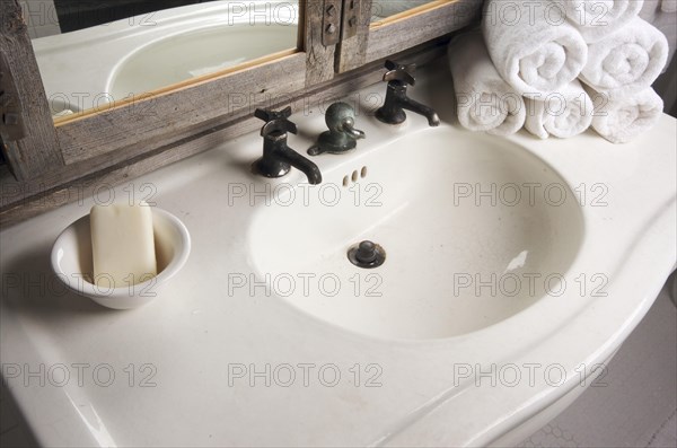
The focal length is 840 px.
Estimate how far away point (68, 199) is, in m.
0.91
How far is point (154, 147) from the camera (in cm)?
94.6
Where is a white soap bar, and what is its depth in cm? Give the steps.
Location: (122, 244)
Opposite edges: (120, 203), (124, 286)
Span in pixels = √((124 − 120)² + (286 − 203)²) = 83 px
Physical span ≈ 7.9 cm
Depth = focal length × physical span / span in pixels = 840 × 7.9 / 83 = 80.0 cm
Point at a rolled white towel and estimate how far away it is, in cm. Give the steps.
Location: (483, 89)
Opposite edges: (456, 37), (506, 134)
Span in pixels = √((506 − 456)² + (134 − 37)²) = 109 px
Physical span ≈ 13.7 cm
Depth = focal length × physical span / span in pixels = 840 × 13.7 / 109 = 105.6 cm
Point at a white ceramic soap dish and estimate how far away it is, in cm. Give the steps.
Location: (129, 293)
Opposite edges: (54, 271), (190, 252)
Span in pixels = √((190 − 54)² + (271 − 252)²) = 137 px
Physical span ≈ 13.0 cm
Depth = focal length × physical span / span in pixels = 840 × 13.0 / 137 = 79.7 cm
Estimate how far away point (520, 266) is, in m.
1.02
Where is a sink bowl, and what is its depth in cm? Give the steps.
Location: (427, 235)
Opposite edges: (251, 255), (582, 219)
Span in pixels = √((582 − 251)² + (255 − 219)²) = 333 px
Physical span ≈ 40.7 cm
Depth = focal length × physical span / span in pixels = 840 × 40.7 / 333 = 102.7 cm
